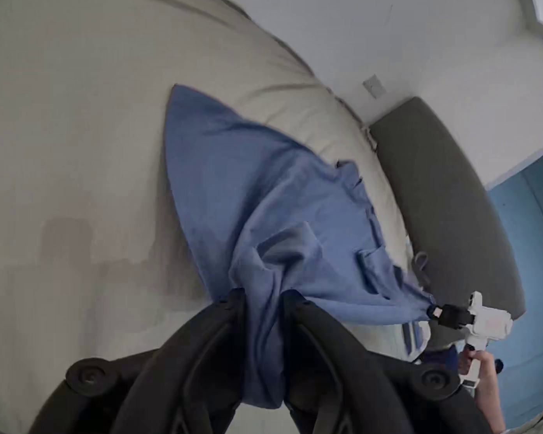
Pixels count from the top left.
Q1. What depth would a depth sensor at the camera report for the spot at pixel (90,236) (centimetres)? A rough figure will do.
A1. Roughly 15 centimeters.

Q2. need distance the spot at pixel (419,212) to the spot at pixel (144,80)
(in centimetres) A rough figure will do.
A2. Straight line: 125 centimeters.

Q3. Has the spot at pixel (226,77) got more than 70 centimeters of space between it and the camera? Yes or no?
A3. no

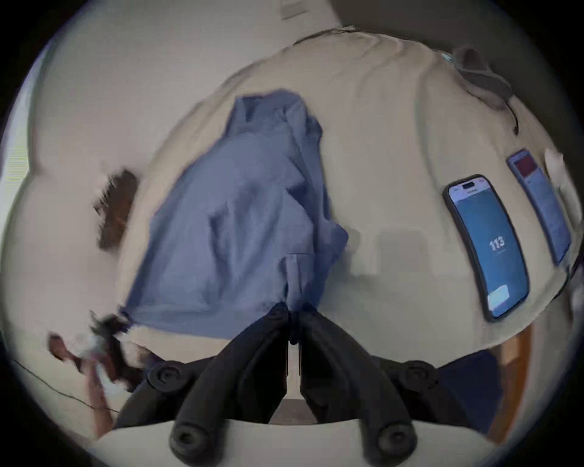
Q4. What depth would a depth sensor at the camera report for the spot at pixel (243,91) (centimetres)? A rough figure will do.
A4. Roughly 53 centimeters.

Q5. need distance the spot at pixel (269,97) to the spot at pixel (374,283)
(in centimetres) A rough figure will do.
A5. Straight line: 48 centimeters.

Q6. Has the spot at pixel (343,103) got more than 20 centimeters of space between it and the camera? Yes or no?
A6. yes

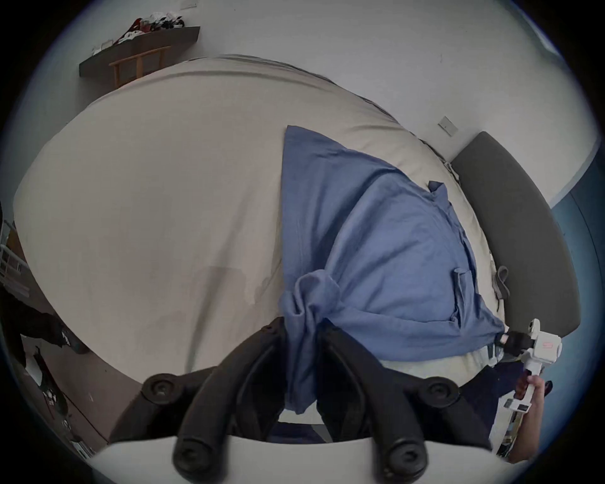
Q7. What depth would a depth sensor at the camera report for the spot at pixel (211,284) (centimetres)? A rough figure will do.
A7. Roughly 15 centimeters.

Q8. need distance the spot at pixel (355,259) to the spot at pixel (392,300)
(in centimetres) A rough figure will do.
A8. Straight line: 8 centimeters.

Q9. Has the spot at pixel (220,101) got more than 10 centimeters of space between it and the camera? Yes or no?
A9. yes

